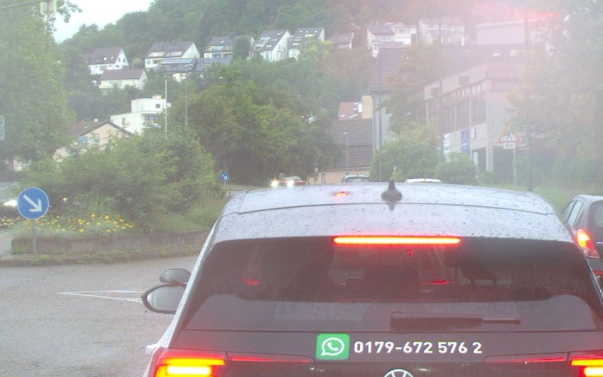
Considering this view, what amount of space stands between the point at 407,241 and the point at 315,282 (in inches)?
12.9

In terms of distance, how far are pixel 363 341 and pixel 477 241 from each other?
49cm

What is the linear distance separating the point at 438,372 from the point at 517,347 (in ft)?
0.86

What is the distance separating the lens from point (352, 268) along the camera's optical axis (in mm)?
5778

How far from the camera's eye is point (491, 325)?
575 cm

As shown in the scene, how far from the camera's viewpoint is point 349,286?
19.4 ft

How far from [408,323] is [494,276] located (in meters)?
0.30

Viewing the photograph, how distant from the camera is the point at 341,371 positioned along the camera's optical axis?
5771 mm

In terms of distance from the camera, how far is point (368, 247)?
5800 mm

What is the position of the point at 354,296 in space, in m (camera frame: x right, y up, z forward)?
(0.16, -0.33, 5.84)

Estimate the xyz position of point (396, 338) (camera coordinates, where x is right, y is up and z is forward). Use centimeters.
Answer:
(29, -45, 580)

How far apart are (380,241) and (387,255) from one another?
0.17 metres

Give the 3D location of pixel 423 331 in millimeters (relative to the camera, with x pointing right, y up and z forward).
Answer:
(370, -434, 5785)

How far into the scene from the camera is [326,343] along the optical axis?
575 cm

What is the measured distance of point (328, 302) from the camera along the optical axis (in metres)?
5.87

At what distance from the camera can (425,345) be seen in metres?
5.80

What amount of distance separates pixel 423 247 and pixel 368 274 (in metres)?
0.19

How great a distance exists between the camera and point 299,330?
19.1 ft
